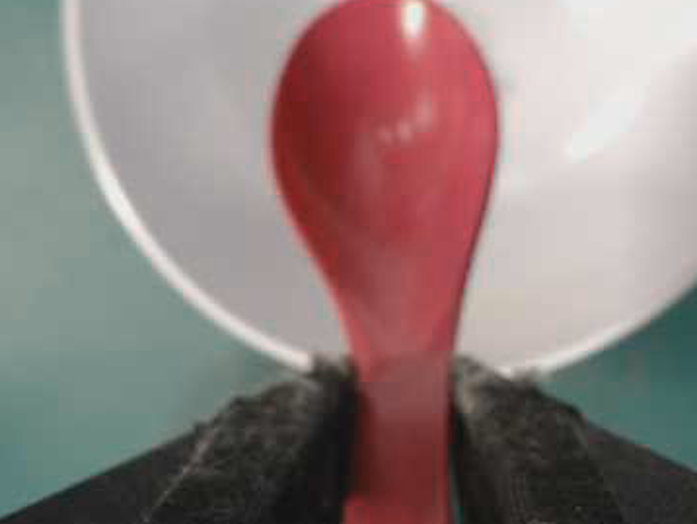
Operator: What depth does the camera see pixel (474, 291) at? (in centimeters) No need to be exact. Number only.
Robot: 26
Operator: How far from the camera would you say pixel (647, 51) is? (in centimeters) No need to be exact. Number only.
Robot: 27
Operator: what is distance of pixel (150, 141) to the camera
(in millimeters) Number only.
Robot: 264
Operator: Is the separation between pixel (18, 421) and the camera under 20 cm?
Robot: No.
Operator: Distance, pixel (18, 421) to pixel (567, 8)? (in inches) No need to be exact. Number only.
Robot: 7
